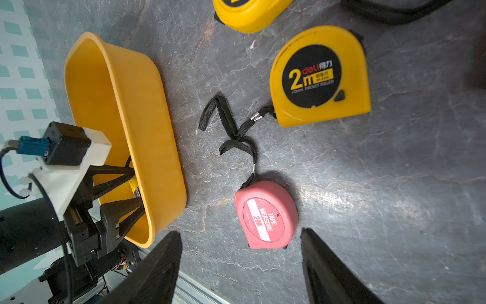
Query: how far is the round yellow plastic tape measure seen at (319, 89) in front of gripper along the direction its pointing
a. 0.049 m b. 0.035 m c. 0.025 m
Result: a
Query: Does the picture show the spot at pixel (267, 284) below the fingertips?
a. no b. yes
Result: b
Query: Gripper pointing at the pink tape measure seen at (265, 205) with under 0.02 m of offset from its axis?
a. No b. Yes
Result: a
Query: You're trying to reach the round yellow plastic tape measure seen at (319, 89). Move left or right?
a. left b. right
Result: b
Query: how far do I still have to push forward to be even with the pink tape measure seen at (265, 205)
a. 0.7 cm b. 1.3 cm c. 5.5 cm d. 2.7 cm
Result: c
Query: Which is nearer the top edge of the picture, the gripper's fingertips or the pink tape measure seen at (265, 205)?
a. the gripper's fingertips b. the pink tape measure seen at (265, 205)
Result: b
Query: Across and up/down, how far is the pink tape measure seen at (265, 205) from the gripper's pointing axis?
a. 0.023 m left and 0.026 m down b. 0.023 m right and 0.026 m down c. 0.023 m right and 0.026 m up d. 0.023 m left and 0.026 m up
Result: b
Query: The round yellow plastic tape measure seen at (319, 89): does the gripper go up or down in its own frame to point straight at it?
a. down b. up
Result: b
